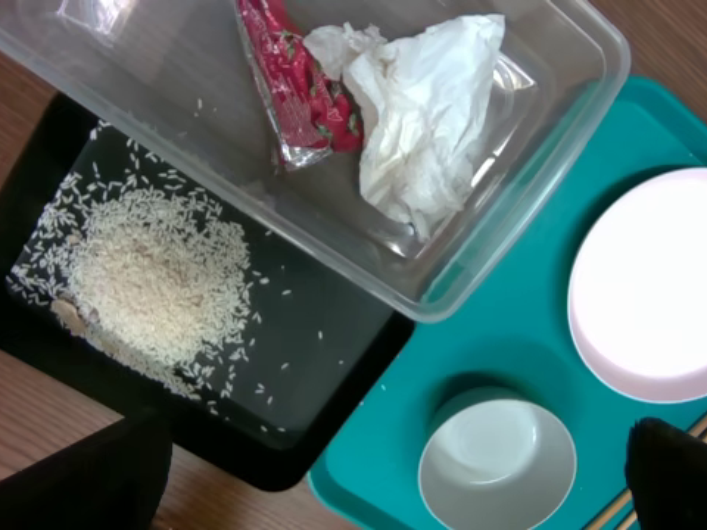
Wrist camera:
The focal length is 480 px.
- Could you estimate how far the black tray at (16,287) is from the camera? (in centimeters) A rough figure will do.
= 38
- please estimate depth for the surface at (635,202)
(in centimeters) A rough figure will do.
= 34
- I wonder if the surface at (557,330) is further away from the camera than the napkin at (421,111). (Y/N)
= Y
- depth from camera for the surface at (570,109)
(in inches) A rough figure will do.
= 13
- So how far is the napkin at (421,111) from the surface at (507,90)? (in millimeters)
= 79
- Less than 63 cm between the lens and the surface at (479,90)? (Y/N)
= Y
